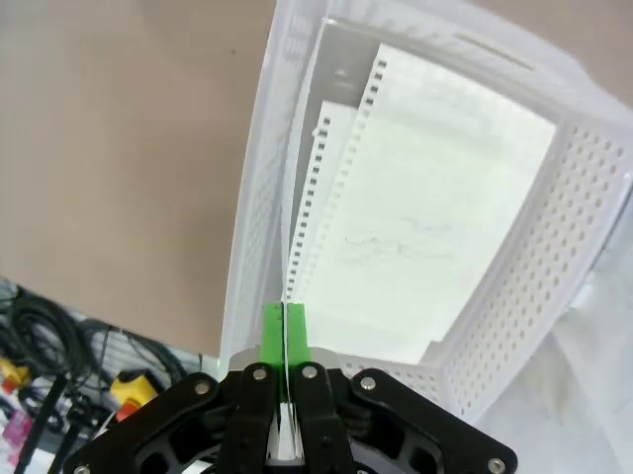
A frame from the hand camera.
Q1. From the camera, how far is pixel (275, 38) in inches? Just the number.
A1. 5.4

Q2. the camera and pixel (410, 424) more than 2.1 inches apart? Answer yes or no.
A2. yes

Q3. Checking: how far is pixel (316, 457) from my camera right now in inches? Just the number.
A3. 2.8

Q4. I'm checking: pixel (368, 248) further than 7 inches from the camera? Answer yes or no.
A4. yes

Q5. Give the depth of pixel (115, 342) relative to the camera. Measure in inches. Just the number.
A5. 21.4

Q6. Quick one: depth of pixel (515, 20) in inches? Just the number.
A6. 7.0

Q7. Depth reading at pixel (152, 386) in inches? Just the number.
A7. 22.7

